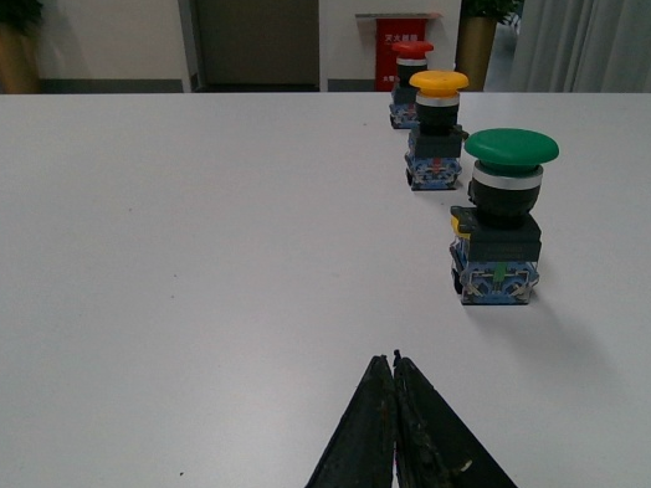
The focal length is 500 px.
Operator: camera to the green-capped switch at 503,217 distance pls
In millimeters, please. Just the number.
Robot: 216
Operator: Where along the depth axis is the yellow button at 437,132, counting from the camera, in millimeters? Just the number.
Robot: 337
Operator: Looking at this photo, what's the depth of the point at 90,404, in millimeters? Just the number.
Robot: 196
